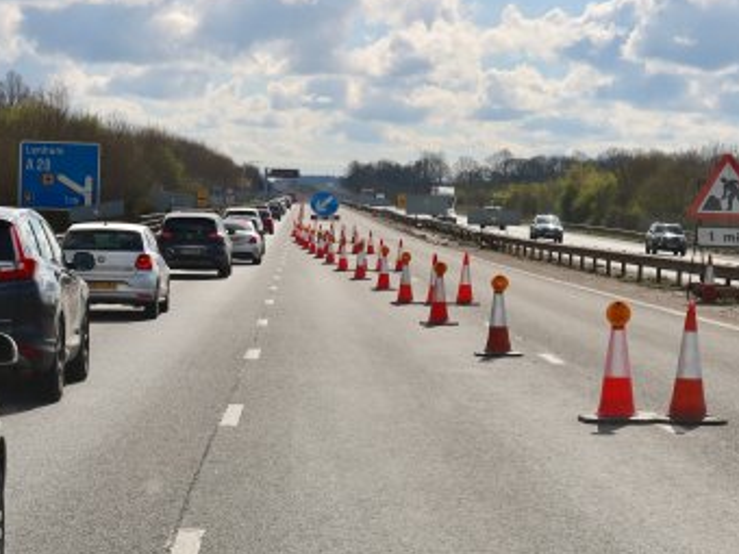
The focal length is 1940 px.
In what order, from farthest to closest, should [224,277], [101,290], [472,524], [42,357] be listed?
[224,277] > [101,290] > [42,357] > [472,524]

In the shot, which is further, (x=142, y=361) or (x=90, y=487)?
(x=142, y=361)

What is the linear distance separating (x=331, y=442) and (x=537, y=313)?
19.3 metres

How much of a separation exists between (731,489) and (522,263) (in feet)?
174

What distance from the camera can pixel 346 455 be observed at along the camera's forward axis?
1287cm

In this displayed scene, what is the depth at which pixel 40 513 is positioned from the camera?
10.1 meters

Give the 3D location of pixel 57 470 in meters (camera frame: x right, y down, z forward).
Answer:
(-1.93, 1.19, 11.93)

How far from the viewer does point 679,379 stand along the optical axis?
15386mm

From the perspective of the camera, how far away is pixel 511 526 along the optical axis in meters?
9.87

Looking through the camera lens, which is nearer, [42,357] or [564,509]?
[564,509]

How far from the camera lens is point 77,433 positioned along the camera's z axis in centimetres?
1409

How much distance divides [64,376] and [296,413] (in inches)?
128

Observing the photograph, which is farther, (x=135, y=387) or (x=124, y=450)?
(x=135, y=387)

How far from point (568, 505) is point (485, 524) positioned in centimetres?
90

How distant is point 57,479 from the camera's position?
1152 centimetres

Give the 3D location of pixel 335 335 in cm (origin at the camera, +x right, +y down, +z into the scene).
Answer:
(-46, 79, 2615)

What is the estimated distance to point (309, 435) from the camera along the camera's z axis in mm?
14045

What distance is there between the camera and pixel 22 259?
16524 millimetres

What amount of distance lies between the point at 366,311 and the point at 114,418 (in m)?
17.8

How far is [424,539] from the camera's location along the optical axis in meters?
9.43

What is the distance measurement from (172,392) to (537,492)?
22.8ft

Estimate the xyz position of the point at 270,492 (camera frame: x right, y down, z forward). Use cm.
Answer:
(-56, 123, 1103)

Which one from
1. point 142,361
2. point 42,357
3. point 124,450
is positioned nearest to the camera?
point 124,450
